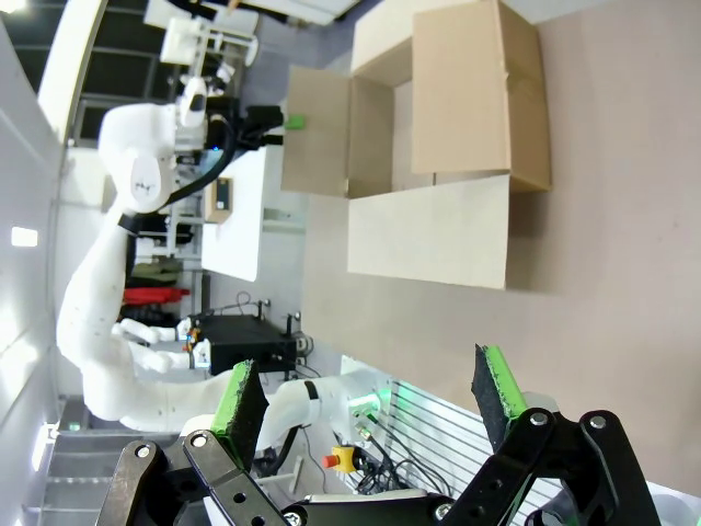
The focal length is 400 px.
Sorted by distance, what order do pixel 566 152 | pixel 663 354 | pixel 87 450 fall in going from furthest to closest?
pixel 87 450 → pixel 566 152 → pixel 663 354

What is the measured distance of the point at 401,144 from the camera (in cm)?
73.8

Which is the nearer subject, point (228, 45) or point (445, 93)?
point (445, 93)

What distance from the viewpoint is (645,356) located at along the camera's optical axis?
355 mm

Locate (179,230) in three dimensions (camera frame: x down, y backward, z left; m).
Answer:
(-0.631, -5.565, 2.538)

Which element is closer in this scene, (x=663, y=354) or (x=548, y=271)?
(x=663, y=354)

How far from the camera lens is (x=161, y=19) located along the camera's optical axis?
4248mm

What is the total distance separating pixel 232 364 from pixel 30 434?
2.62m

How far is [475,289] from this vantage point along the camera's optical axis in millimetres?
586

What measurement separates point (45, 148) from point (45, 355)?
2610 mm

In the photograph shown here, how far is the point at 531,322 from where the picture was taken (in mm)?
498

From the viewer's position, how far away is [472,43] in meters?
0.43

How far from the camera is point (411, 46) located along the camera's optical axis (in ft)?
1.89

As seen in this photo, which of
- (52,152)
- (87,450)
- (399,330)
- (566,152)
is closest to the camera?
(566,152)

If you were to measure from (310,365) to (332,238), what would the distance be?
1.98 meters

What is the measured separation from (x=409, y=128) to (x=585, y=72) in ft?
1.20

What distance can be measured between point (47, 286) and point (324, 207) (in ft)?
16.98

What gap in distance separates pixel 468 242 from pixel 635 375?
262mm

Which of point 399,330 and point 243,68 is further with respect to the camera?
point 243,68

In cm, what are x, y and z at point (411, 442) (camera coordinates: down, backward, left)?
(39.7, -87.6, -14.4)

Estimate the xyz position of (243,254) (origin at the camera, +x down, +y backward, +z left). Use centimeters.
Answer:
(-8.1, -172.8, 46.9)

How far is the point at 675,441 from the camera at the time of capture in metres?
0.30

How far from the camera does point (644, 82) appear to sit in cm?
34.4
